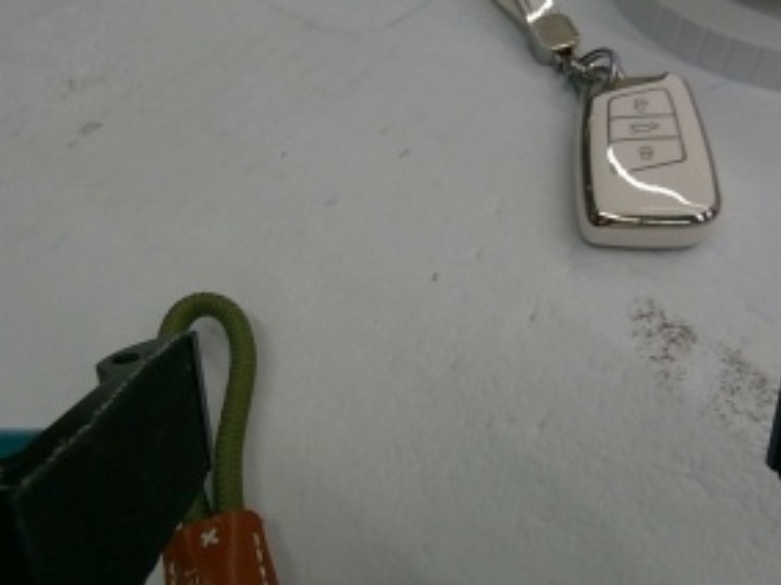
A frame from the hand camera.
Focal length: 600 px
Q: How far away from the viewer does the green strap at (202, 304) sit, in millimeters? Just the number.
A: 174
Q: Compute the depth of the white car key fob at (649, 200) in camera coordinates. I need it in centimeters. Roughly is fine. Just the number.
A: 17
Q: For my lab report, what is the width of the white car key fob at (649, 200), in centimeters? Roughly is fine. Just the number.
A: 4
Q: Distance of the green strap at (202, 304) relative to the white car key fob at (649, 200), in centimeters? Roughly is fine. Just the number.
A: 13
